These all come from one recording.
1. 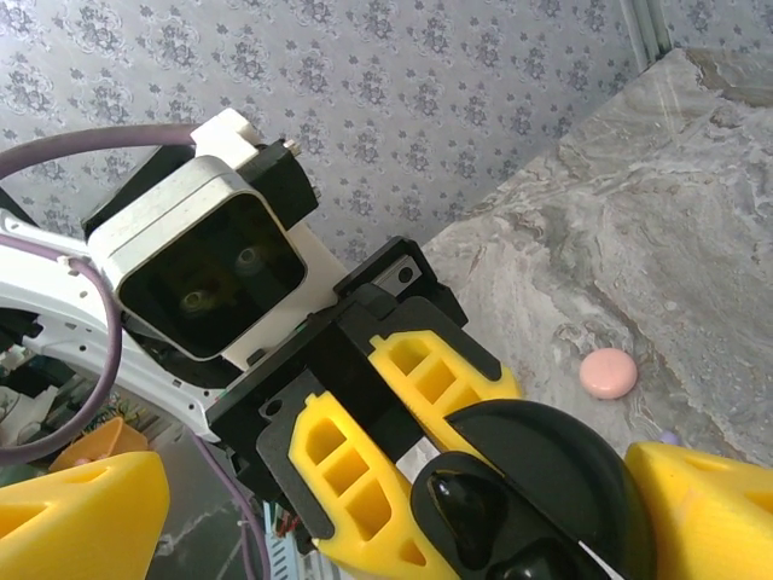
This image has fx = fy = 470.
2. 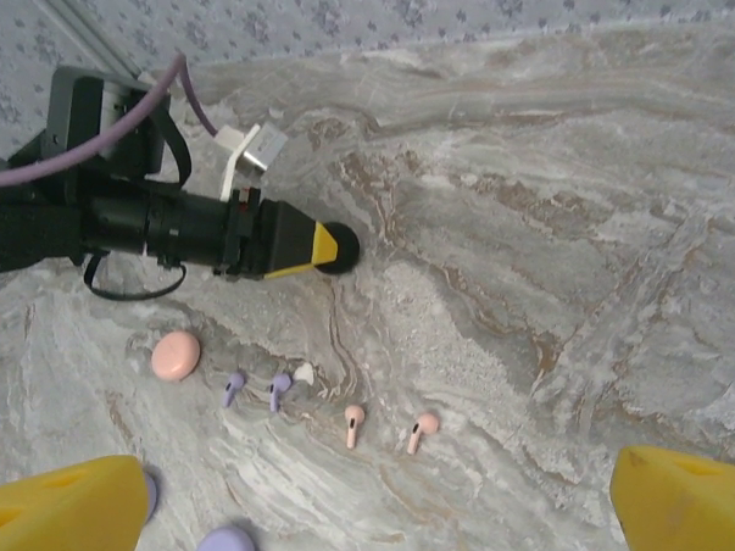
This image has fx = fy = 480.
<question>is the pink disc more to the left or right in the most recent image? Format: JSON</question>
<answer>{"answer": "left"}</answer>
